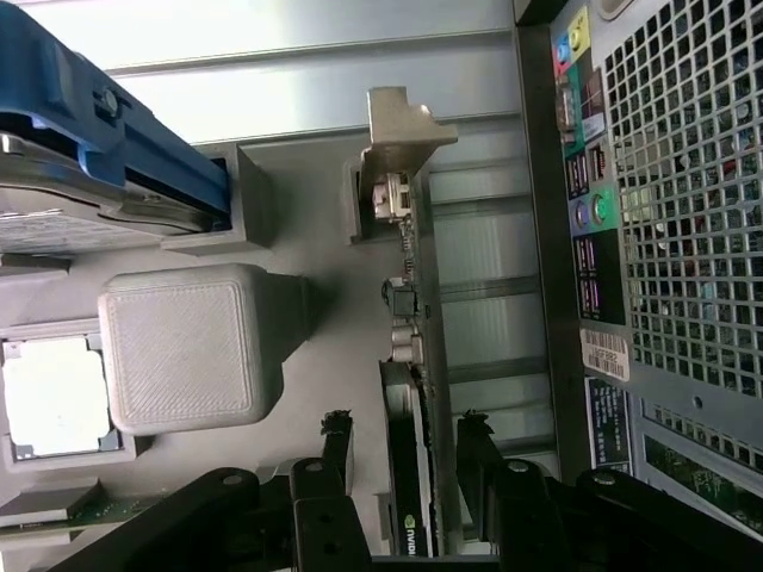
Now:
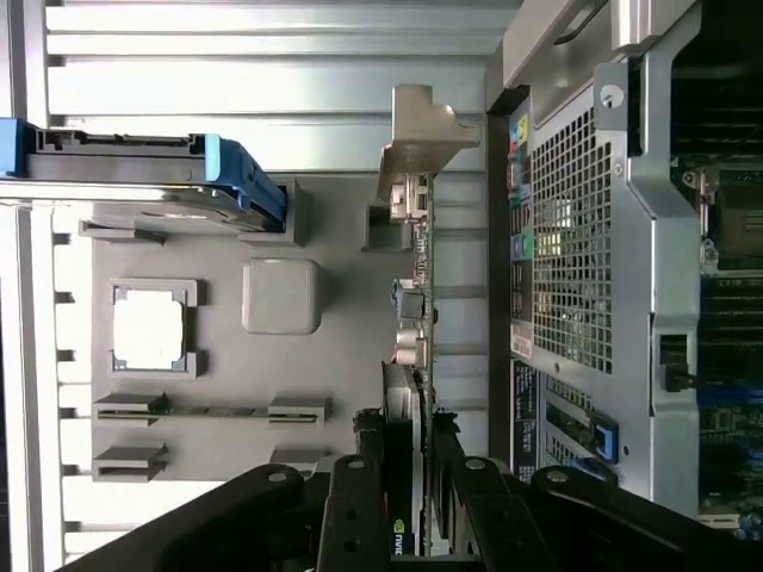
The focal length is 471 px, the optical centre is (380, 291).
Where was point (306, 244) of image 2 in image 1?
[273, 243]
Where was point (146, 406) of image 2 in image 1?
[64, 513]
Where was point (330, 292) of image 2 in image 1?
[315, 307]
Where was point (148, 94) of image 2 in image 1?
hidden
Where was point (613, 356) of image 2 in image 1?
out of view
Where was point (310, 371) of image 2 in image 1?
[301, 424]
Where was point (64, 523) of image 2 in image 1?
out of view
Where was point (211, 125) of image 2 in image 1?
hidden
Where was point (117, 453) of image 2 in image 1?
out of view
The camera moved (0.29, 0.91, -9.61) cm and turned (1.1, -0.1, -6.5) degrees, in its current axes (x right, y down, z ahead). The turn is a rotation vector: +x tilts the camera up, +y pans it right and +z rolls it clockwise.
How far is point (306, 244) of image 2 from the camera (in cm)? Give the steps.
Same point in image 1: (273, 243)
Lens distortion: small
Corrected for the turn = (273, 243) rotated by (-1.1, 0.1, 6.5) degrees = (280, 240)
Parallax in x = 280 - 306 = -26 px
Pixels from centre = 280 - 380 = -100 px
Depth = (focal length × move right - pixels from centre × move ahead) / parallax = (471 × 0.29 - (-100) × (-9.61)) / (-26) = (136.59 - 961) / (-26) = -824.41 / (-26) = 31.7 cm
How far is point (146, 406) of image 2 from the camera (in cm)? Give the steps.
Same point in image 1: (64, 513)
Lens distortion: small
Corrected for the turn = (64, 513) rotated by (-1.1, 0.1, 6.5) degrees = (39, 486)
Parallax in x = 39 - 146 = -107 px
Pixels from centre = 39 - 380 = -341 px
Depth = (focal length × move right - pixels from centre × move ahead) / parallax = (471 × 0.29 - (-341) × (-9.61)) / (-107) = (136.59 - 3277.01) / (-107) = -3140.42 / (-107) = 29.3 cm
